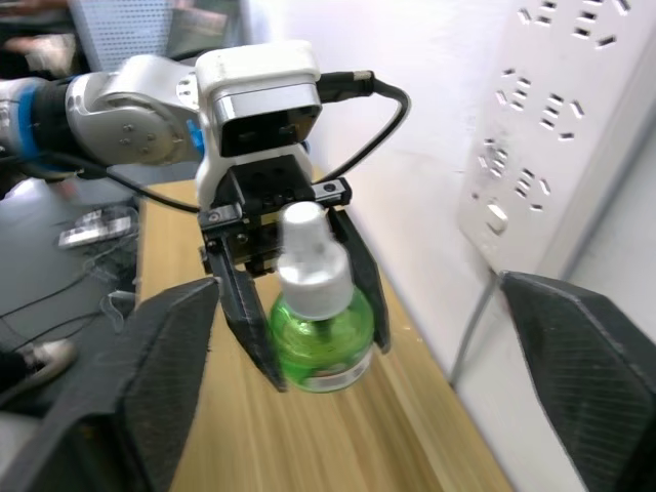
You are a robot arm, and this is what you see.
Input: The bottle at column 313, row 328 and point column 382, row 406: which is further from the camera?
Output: Point column 382, row 406 is the more distant one.
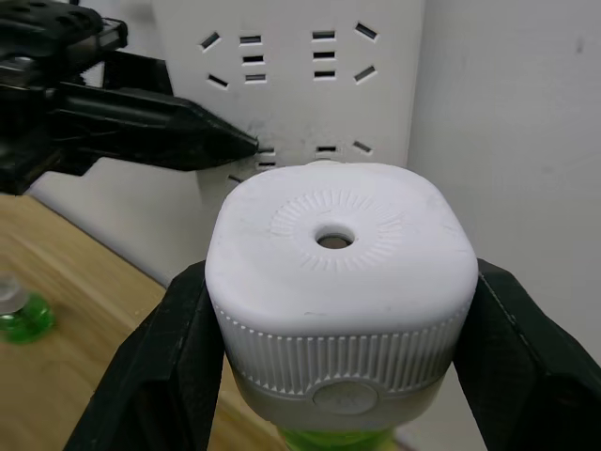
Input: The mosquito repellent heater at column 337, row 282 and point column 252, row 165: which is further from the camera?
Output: Point column 252, row 165 is the more distant one.
